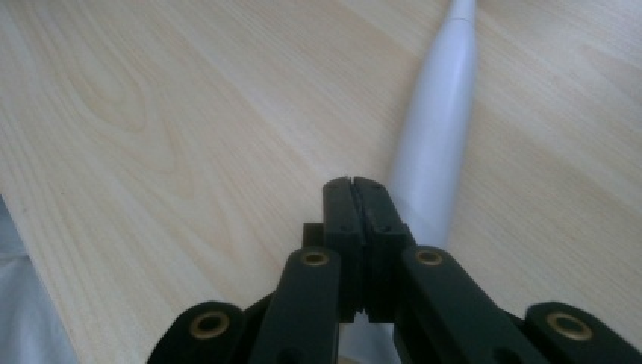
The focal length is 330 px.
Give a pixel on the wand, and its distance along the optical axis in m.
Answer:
(439,129), 0.137 m

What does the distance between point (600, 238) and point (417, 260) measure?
106 millimetres

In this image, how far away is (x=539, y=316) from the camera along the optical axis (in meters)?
0.055

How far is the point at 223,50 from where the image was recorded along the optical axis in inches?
6.98

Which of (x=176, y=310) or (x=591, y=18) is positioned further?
(x=591, y=18)

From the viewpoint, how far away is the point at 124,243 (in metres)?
0.134

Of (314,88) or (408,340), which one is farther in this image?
(314,88)

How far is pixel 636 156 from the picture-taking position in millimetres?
141

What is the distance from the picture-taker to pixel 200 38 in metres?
0.182

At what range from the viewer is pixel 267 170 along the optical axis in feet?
0.477

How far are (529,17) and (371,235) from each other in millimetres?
177

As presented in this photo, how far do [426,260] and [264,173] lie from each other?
91 mm

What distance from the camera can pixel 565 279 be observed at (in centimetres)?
12.1

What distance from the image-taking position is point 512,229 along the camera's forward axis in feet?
0.426

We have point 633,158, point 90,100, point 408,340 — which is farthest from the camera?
point 90,100

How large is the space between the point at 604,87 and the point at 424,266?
16.0cm

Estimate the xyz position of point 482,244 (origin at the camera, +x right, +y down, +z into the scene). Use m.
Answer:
(0.063, 0.025, 0.128)

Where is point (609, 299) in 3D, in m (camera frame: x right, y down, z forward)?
(0.104, 0.042, 0.118)
